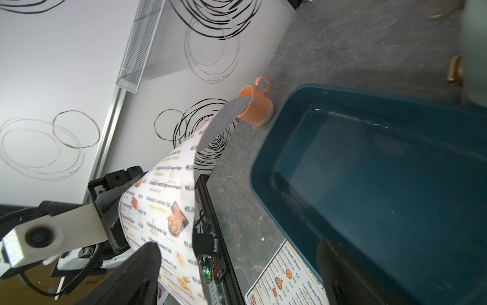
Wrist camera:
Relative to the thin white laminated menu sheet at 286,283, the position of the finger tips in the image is higher.
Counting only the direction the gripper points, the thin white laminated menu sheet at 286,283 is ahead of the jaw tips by 5.4 inches.
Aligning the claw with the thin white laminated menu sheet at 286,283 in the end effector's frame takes 3.8 inches to the right and 11.3 inches down.
